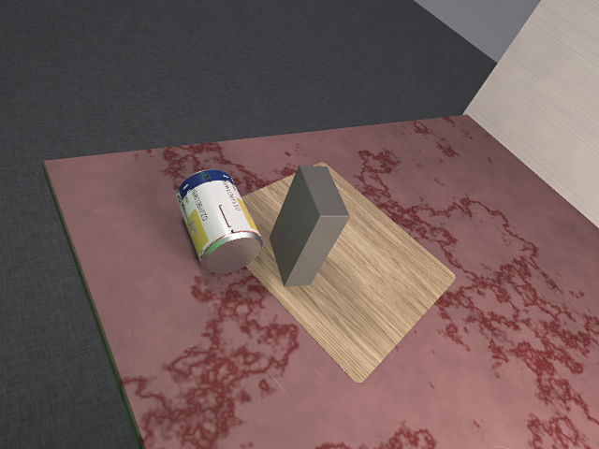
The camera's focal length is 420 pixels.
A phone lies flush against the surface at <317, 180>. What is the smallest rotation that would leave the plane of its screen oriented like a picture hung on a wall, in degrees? 90
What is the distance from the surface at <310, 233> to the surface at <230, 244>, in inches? 3.5
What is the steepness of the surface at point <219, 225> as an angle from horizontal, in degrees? 27
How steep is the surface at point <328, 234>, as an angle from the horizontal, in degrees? 90
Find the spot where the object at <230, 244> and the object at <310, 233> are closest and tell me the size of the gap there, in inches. 1.2
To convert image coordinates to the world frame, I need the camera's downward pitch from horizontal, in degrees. 43
